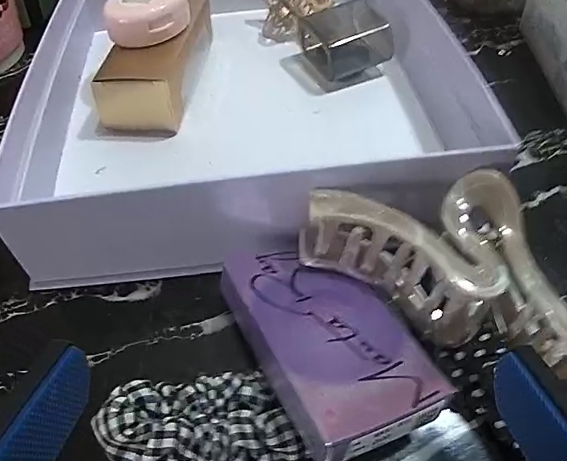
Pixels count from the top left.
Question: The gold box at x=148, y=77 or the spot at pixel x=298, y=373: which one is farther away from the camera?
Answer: The gold box at x=148, y=77

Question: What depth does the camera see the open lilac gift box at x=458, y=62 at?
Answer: 229 millimeters

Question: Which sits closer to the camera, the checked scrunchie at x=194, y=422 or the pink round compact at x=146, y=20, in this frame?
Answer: The checked scrunchie

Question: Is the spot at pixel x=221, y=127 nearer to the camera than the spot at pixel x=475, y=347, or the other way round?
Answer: The spot at pixel x=475, y=347

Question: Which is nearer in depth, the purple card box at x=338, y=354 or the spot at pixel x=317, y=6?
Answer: The purple card box at x=338, y=354

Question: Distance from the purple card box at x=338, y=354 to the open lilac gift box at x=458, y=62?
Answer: 160 millimeters

